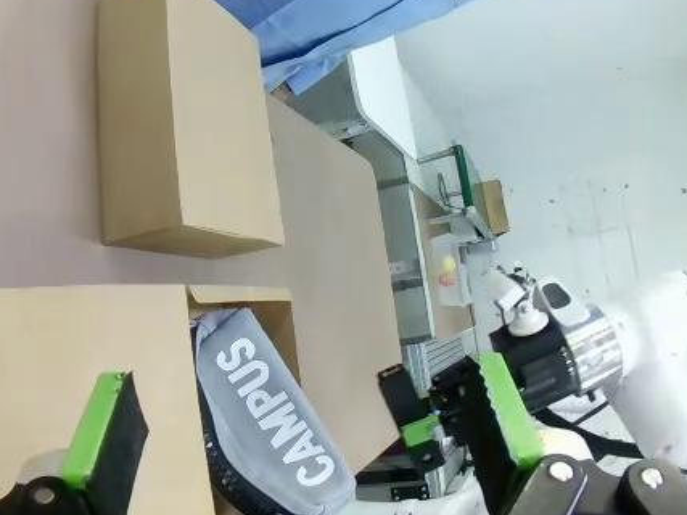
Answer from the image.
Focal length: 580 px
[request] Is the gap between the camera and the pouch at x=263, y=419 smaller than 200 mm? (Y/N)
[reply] N
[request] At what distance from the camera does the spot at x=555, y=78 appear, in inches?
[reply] 144.4 in
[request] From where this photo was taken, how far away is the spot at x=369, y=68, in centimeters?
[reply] 146.9 cm
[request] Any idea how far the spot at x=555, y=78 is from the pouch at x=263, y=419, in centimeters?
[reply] 375.8 cm
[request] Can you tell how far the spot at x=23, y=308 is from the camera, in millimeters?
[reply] 307 mm
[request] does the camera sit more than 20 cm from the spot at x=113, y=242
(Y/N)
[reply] Y
